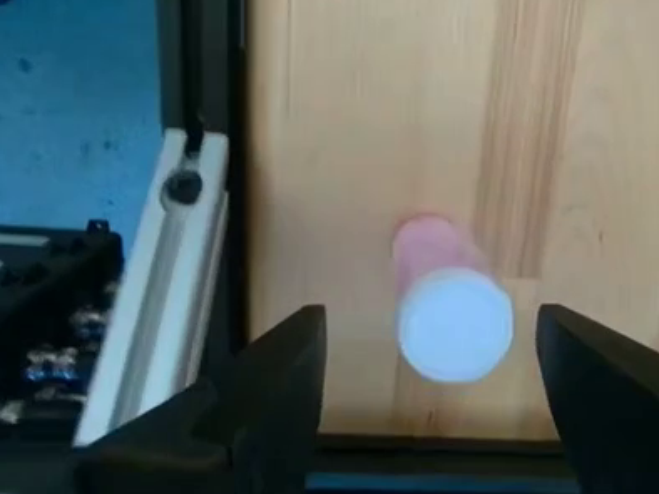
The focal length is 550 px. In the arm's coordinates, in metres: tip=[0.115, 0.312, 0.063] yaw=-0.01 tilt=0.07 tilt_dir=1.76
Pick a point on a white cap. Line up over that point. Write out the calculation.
White cap: at (449, 313)
Where the gripper would land: (441, 319)
Gap right in the picture ≈ 0.002 m
Gap up in the picture ≈ 0.002 m
Picture right, in the arm's axes = (cos(yaw), sin(yaw)) = (cos(-0.01), sin(-0.01)) = (1.000, -0.010)
Picture up, in the arm's axes = (-sin(yaw), cos(yaw)) = (0.010, 1.000)
Move = gap right × picture right + gap up × picture up = 0.002 × (1.000, -0.010) + 0.002 × (0.010, 1.000) = (0.002, 0.002) m
Target = tip + move = (0.115, 0.312) + (0.002, 0.002) = (0.117, 0.314) m
Distance to move = √(0.002² + 0.002²) = 0.003 m
Lined up before moving (within 0.02 m)? 0.003 < 0.02, so yes
